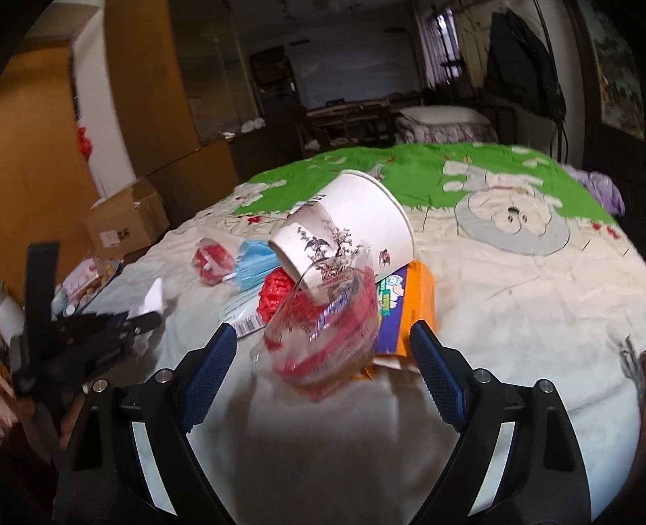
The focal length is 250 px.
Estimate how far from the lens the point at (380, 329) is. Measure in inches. About 5.4 inches.
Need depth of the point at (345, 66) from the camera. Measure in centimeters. About 292.0 centimeters.
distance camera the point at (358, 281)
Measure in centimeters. About 12.0 centimeters.
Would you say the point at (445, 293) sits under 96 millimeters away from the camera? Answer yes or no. No.
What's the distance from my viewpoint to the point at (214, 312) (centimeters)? About 23.3 centimeters.
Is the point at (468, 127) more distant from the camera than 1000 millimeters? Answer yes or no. Yes.
